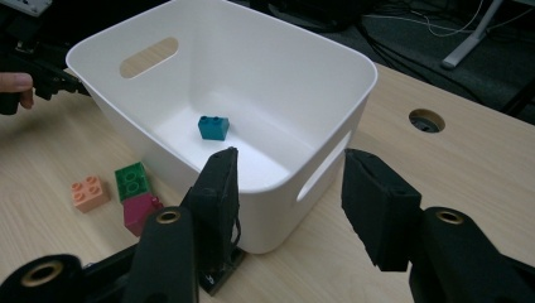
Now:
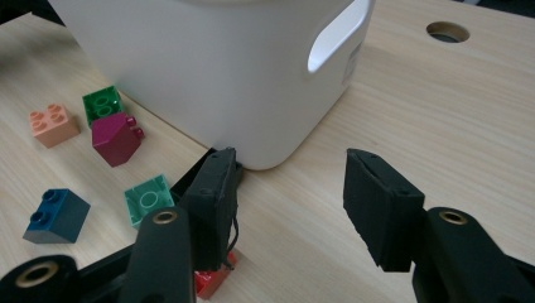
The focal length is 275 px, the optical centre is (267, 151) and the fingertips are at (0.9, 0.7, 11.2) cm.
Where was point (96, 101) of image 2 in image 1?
[126, 176]
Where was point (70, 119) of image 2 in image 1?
[103, 190]
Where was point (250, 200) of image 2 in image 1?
[248, 278]
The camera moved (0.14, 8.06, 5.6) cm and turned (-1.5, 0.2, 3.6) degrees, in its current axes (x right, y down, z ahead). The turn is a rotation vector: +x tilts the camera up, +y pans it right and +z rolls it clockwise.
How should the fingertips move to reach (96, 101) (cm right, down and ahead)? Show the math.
Match in image 1: (126, 176)
Lens distortion: small
Corrected for the turn = (126, 176) rotated by (1.5, -0.2, -3.6) degrees = (127, 178)
Disparity in y = 178 - 101 = 77 px
Pixels from centre = 178 - 151 = 27 px
Depth = (focal length * move down - pixels from centre * move ahead) / disparity = (275 * 8.06 - 27 * 5.6) / 77 = (2216.5 - 151.2) / 77 = 2065.3 / 77 = 26.8 cm
Right of the camera = (x - centre x) * depth / focal length = (96 - 267) * 26.8 / 275 = -16.7 cm
Down from the camera = (y - centre y) * depth / focal length = (101 - 151) * 26.8 / 275 = -4.9 cm
Offset = (right, down, depth) - fingertips = (-16.7, -4.9, 26.8) - (0.9, 0.7, 11.2) = (-17.6, -5.6, 15.6) cm
Between the fingers? no
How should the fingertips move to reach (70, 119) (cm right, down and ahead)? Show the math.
Match in image 1: (103, 190)
Lens distortion: small
Corrected for the turn = (103, 190) rotated by (1.5, -0.2, -3.6) degrees = (105, 193)
Disparity in y = 193 - 119 = 74 px
Pixels from centre = 193 - 151 = 42 px
Depth = (focal length * move down - pixels from centre * move ahead) / disparity = (275 * 8.06 - 42 * 5.6) / 74 = (2216.5 - 235.2) / 74 = 1981.3 / 74 = 26.8 cm
Right of the camera: about -19.4 cm
Down from the camera: about -3.1 cm
Offset = (right, down, depth) - fingertips = (-19.4, -3.1, 26.8) - (0.9, 0.7, 11.2) = (-20.3, -3.8, 15.6) cm
Between the fingers? no
